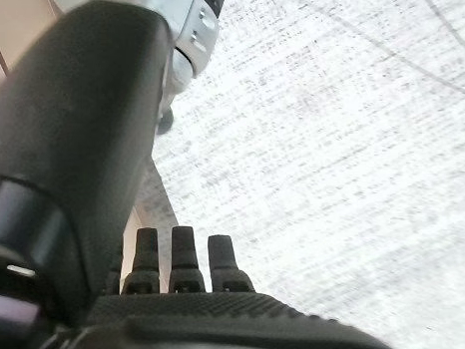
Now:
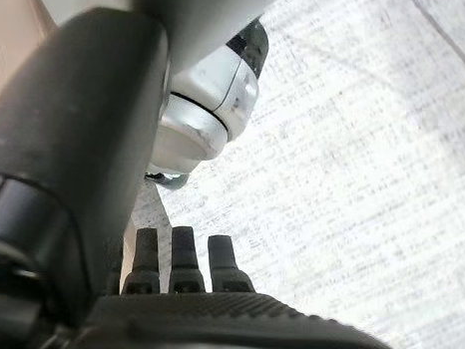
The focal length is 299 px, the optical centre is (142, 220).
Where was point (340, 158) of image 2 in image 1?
[313, 104]
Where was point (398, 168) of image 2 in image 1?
[362, 113]
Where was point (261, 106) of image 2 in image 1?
[242, 52]
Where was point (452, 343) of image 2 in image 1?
[402, 272]
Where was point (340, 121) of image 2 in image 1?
[314, 68]
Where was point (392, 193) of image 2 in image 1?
[357, 138]
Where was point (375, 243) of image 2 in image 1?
[340, 184]
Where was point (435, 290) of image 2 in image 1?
[389, 225]
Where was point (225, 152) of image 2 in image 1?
[206, 96]
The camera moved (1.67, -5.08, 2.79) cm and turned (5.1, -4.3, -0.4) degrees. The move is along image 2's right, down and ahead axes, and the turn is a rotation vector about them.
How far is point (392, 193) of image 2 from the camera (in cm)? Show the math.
In image 1: (357, 138)
Lens distortion: small
Corrected for the turn = (357, 138) rotated by (-5.1, 4.3, 0.4) degrees = (389, 164)
Disparity in y = 164 - 193 = -29 px
Pixels from centre = 164 - 220 = -56 px
Depth = (focal length * move down - pixels from centre * move ahead) / disparity = (299 * (-5.08) - (-56) * 2.79) / (-29) = (-1518.92 - (-156.24)) / (-29) = -1362.68 / (-29) = 47.0 cm
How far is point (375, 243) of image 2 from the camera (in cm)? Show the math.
In image 1: (340, 184)
Lens distortion: small
Corrected for the turn = (340, 184) rotated by (-5.1, 4.3, 0.4) degrees = (373, 211)
Disparity in y = 211 - 243 = -32 px
Pixels from centre = 211 - 220 = -9 px
Depth = (focal length * move down - pixels from centre * move ahead) / disparity = (299 * (-5.08) - (-9) * 2.79) / (-32) = (-1518.92 - (-25.11)) / (-32) = -1493.81 / (-32) = 46.7 cm
